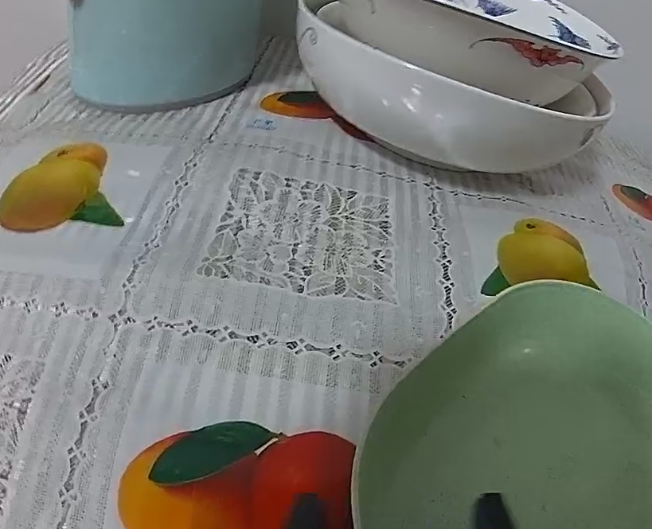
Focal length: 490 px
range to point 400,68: 203mm
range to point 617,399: 155mm
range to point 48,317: 167mm
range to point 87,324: 167mm
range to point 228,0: 253mm
